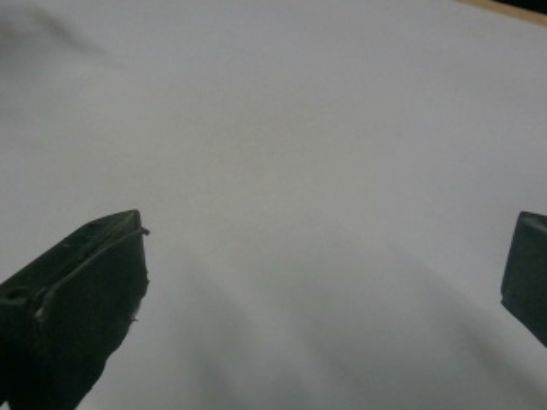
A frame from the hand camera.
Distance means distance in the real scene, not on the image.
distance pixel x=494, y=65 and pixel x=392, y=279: 9.2 inches
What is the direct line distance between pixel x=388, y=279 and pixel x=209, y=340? It comes to 3.1 inches.
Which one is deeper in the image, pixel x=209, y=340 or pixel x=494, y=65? My answer is pixel x=494, y=65.
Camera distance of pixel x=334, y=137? The camera is 9.1 inches from pixel x=334, y=137.
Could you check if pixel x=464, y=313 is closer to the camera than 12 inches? yes
